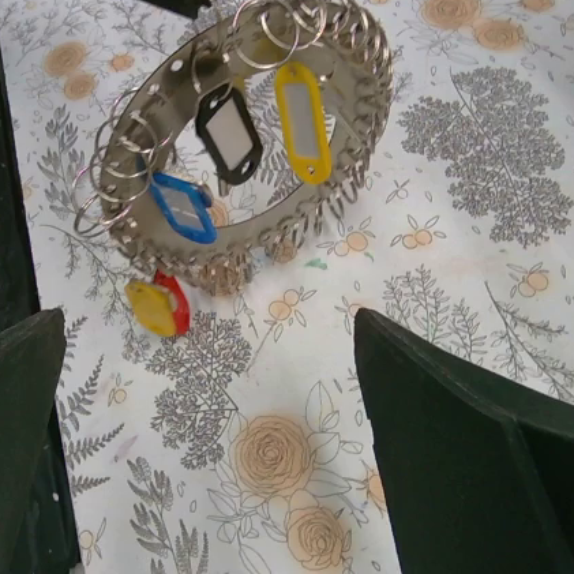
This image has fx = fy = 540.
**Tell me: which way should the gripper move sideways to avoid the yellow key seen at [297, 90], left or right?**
Left

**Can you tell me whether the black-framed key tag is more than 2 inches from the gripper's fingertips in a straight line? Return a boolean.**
True

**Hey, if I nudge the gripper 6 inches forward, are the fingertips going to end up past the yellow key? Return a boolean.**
True

